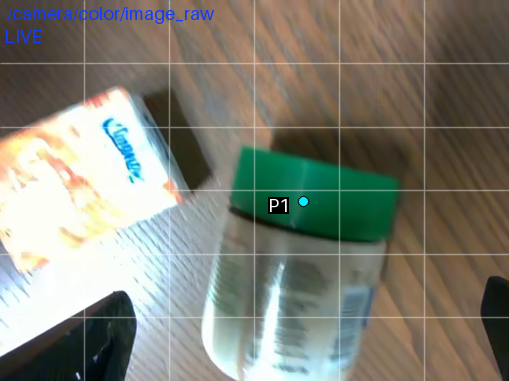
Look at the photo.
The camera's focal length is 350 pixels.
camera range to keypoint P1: 11.9 centimeters
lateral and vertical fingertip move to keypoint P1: right 0.1 centimeters, up 1.8 centimeters
